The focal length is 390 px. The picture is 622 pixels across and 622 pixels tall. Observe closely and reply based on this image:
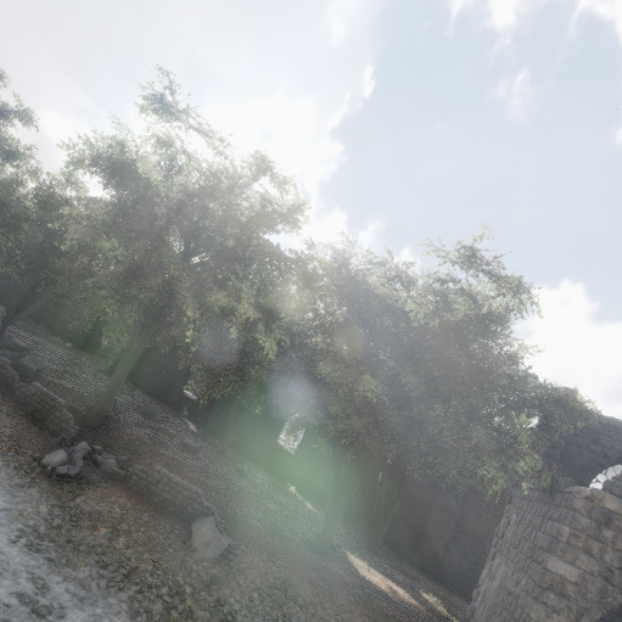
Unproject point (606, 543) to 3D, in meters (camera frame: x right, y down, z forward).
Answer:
(7.53, 5.98, 9.85)

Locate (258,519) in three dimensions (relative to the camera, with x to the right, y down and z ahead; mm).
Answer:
(-1899, 7529, 13363)

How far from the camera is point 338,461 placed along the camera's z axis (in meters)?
14.9

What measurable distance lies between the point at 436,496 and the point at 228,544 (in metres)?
16.1

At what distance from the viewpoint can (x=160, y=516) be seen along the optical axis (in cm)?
1074

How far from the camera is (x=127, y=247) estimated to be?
14061 mm

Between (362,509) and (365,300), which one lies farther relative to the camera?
(362,509)

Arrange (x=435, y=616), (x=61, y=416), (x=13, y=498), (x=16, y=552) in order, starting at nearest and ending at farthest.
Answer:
(x=16, y=552) < (x=13, y=498) < (x=61, y=416) < (x=435, y=616)

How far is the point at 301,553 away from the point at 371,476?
40.6ft

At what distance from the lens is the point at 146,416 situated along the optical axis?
63.7 feet

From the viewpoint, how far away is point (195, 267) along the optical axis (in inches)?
597

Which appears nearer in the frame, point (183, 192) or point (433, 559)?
point (183, 192)

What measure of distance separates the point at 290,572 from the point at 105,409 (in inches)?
346

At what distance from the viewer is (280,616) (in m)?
9.28

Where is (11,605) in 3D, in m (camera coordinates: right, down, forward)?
(-5.42, 5.33, 6.37)

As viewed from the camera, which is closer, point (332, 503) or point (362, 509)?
point (332, 503)

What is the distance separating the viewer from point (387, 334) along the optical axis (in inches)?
595

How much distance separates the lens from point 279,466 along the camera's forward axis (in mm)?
25210

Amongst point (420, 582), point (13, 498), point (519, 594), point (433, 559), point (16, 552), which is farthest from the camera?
point (433, 559)

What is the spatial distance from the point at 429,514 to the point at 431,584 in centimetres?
418

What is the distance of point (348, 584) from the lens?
12.1 m

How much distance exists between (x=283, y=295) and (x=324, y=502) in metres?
14.8

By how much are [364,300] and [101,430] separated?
10.8 metres
